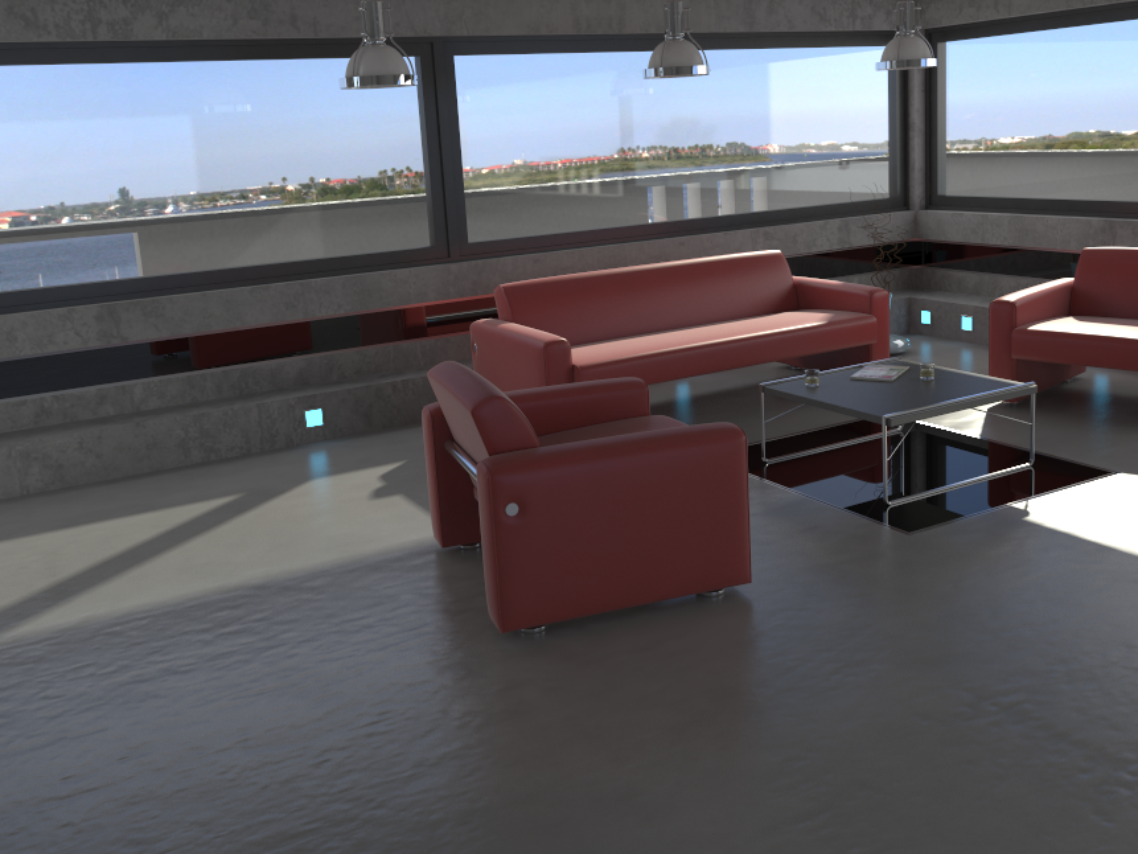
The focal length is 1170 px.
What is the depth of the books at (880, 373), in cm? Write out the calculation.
Edges: (850, 377), (909, 365)
Physical size ≈ 32.6 cm
Size in the image = √((909 - 850)² + (377 - 365)²) = 60 px
Distance from the camera = focal length · physical size / size in the image = 1170 · 32.6 / 60 = 635.7 cm
